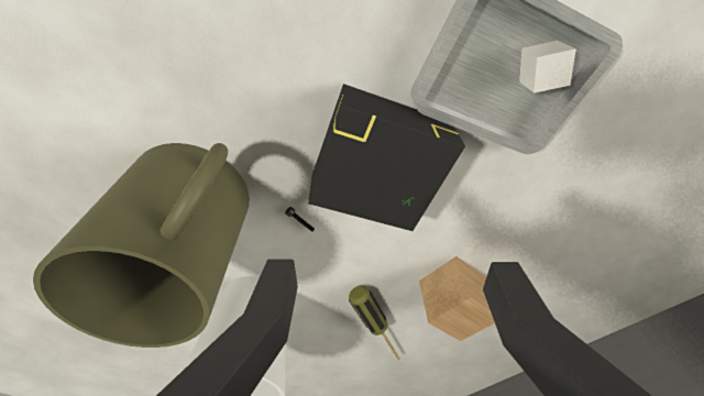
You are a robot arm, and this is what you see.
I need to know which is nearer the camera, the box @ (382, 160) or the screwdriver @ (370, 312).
box
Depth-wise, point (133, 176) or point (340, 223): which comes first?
point (133, 176)
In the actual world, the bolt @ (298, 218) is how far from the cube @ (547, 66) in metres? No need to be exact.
0.19
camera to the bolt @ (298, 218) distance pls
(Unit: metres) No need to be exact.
0.27
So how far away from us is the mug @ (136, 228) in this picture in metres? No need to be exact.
0.17
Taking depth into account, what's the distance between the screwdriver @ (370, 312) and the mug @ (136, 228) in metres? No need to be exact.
0.22
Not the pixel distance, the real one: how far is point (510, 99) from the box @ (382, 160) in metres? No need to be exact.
0.09
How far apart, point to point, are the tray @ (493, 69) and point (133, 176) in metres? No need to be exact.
0.22
